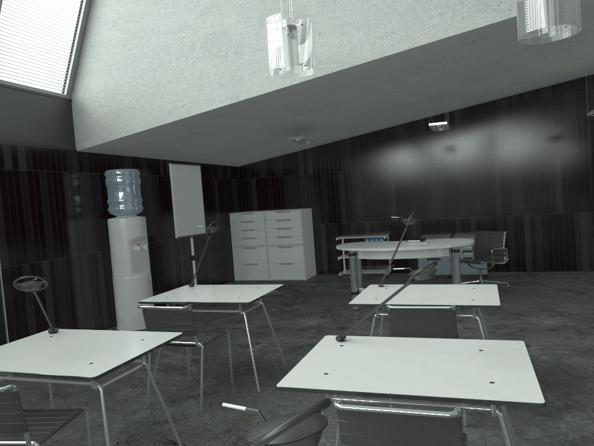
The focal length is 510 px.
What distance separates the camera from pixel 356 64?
4.51 meters

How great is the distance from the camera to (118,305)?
5691 mm

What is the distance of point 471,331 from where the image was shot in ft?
15.8

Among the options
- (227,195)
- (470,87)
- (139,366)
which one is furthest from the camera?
(227,195)

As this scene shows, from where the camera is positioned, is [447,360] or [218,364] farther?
[218,364]

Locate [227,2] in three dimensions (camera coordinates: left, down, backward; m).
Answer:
(0.66, -2.09, -4.89)

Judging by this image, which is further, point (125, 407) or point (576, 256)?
point (576, 256)

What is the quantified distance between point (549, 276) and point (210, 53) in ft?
18.5

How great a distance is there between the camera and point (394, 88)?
570cm

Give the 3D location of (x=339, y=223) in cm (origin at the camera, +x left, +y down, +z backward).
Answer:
(-73, 0, -877)

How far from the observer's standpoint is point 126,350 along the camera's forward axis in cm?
249

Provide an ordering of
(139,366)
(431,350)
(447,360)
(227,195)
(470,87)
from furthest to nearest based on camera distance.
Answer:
(227,195), (470,87), (139,366), (431,350), (447,360)

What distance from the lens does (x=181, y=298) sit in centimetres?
381

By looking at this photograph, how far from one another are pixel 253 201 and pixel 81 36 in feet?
14.5

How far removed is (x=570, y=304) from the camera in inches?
222

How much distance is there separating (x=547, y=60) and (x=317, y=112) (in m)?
2.70

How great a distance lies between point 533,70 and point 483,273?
9.46 ft

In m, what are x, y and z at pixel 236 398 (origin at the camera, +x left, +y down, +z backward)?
(0.41, 1.21, -3.54)

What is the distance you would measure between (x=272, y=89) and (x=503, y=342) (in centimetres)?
327

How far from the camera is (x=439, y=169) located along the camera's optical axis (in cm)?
819

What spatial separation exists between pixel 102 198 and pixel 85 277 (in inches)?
36.4

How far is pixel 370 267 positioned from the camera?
8661 mm

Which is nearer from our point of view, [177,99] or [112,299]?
[177,99]
